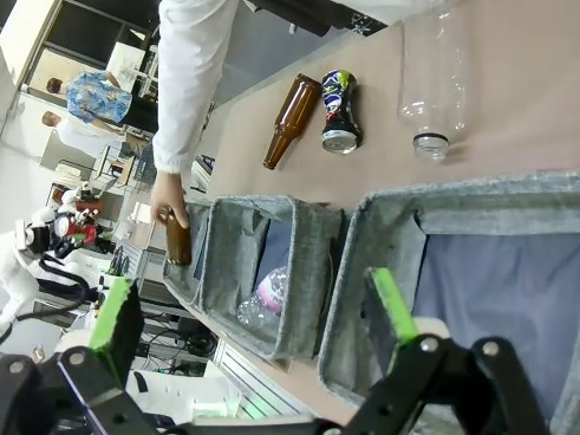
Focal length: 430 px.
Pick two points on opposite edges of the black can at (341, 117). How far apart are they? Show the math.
True size ≈ 13.4 cm
Edge pixels: (341, 70), (341, 153)
Apparent size = 153 - 70 = 83 px
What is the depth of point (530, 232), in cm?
32.2
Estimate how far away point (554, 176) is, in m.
0.25
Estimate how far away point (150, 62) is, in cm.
521.3
